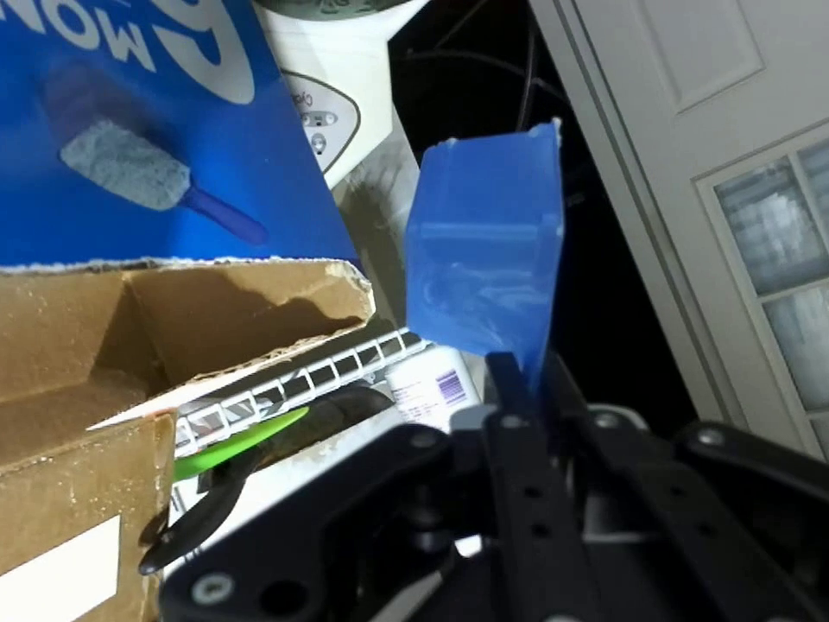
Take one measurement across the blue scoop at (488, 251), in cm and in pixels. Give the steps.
Real size ≈ 4.0 cm
Edge pixels: (404, 239), (559, 261)
Size in pixels = √((559 − 404)² + (261 − 239)²) = 157 px
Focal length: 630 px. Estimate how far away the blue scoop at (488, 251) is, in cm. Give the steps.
Depth = focal length × real size ÷ size in pixels = 630 × 4.0 ÷ 157 = 16.1 cm
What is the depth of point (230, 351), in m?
0.356
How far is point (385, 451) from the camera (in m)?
0.115
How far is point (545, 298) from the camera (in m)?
0.156
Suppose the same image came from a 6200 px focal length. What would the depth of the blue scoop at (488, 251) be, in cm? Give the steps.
Depth = focal length × real size ÷ size in pixels = 6200 × 4.0 ÷ 157 = 158.0 cm
